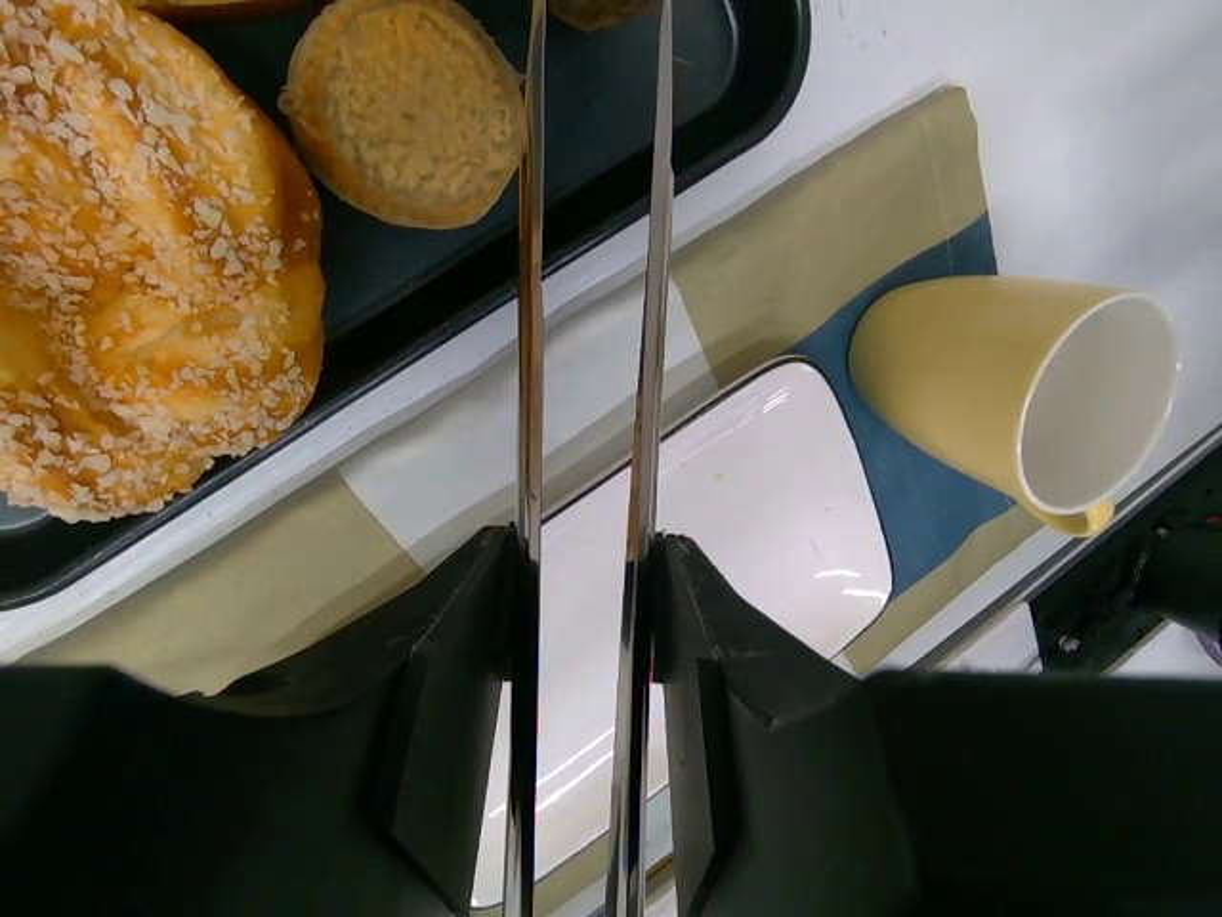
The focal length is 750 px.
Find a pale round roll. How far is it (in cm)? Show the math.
Position in the image: (405, 106)
Edge pixels: (285, 115), (524, 115)
Span in pixels = 524 − 285 = 239 px
Real span ≈ 6.5 cm
Distance = focal length × real span ÷ span in pixels = 750 × 6.5 ÷ 239 = 20.4 cm
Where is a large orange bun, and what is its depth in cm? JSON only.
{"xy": [134, 268], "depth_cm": 17.4}
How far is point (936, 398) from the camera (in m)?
0.286
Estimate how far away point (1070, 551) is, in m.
0.458
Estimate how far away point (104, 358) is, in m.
0.174
